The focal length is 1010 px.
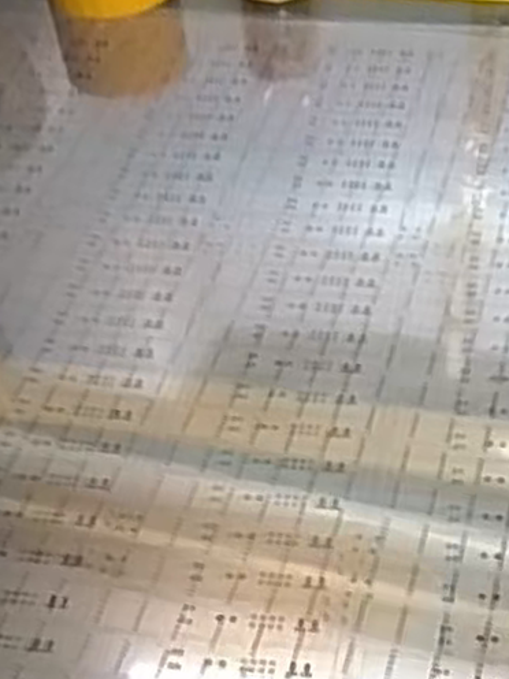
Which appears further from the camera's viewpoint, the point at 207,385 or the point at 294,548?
the point at 207,385

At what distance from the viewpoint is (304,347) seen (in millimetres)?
447

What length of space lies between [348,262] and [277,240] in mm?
38

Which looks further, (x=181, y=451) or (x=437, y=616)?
(x=181, y=451)

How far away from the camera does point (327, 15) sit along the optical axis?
700mm

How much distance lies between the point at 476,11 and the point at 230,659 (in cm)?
50.7

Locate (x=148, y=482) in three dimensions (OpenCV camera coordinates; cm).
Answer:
(-4.2, 5.7, 40.1)

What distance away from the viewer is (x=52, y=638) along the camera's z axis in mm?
354

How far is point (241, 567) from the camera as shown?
1.205ft

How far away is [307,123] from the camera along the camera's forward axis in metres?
0.571

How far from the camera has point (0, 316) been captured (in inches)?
18.72

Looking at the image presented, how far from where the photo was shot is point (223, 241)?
502 mm

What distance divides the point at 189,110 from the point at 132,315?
0.167m

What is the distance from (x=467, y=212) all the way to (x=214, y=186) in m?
0.129

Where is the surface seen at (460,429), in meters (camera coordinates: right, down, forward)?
(0.083, 0.036, 0.404)

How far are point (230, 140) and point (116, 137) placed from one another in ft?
0.203

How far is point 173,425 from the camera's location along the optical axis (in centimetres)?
42.0

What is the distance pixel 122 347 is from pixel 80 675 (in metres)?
0.162

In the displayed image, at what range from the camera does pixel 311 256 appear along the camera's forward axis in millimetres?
488

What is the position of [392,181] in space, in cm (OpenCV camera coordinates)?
(7.1, -7.9, 52.7)
